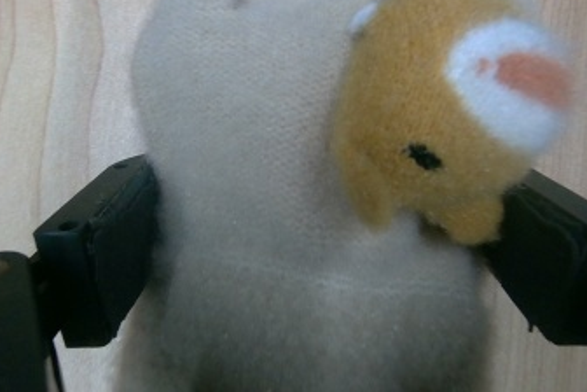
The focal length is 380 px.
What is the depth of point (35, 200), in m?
0.106
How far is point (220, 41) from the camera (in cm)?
7.1
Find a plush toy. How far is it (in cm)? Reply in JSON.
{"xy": [455, 95], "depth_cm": 4.7}
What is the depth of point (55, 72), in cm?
10.9
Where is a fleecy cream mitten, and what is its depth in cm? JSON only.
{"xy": [296, 301], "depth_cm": 7.0}
